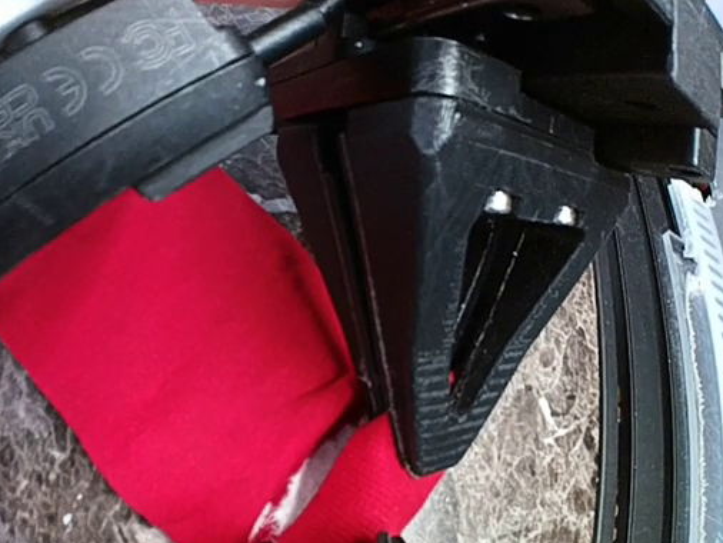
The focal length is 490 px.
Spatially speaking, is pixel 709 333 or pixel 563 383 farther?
pixel 709 333

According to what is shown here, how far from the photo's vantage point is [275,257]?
129 millimetres

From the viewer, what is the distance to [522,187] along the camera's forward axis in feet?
0.26

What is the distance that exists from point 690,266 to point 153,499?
0.26m

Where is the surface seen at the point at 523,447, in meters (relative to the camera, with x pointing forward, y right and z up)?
(0.138, 0.050, -0.053)

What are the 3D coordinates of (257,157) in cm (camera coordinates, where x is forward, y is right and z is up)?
(15.2, -3.3, 3.7)

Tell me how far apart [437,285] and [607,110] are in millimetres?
43

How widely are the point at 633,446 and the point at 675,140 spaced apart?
126mm

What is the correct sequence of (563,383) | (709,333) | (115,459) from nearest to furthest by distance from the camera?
(115,459), (563,383), (709,333)

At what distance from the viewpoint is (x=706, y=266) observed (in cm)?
23.3

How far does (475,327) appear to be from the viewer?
0.11 metres

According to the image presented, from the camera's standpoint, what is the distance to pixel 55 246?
10.7 cm

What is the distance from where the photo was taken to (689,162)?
0.08 meters

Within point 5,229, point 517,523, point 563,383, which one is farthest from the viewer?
point 563,383

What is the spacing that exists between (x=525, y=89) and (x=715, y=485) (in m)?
0.19

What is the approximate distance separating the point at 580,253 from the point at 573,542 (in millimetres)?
95

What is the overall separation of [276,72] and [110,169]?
0.06 meters

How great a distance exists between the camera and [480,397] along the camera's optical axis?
10.3 cm

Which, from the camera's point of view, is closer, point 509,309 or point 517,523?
point 509,309

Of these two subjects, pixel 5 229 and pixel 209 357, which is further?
pixel 209 357

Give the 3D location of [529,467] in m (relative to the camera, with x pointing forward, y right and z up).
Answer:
(0.135, 0.052, -0.059)

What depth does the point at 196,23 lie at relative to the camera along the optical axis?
0.05 m

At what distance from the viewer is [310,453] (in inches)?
4.20
